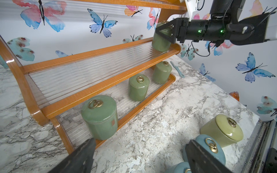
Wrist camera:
the sage green canister at (x=160, y=43) depth along approach from fingertips (cm): 32
the sage green canister at (x=160, y=43) up/down from approach axis (gripper frame) (cm; use signs: + is down): -6
L/R of the sage green canister at (x=160, y=43) w.r.t. gripper: right
